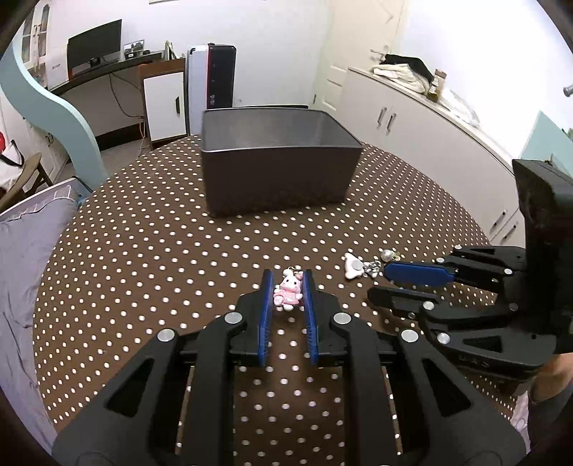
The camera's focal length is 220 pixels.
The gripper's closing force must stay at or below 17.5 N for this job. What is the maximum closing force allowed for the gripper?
The maximum closing force allowed is 17.5 N.
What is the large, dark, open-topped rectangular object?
A bin
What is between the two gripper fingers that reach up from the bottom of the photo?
A small pink-and-white figure is between the two gripper fingers.
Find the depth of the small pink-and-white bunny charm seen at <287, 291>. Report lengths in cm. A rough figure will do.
About 12 cm.
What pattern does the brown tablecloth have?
Light polka dots
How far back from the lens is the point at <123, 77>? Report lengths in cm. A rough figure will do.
I'd estimate 116 cm.
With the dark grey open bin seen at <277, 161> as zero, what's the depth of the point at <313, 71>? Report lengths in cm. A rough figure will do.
Looks like 180 cm.
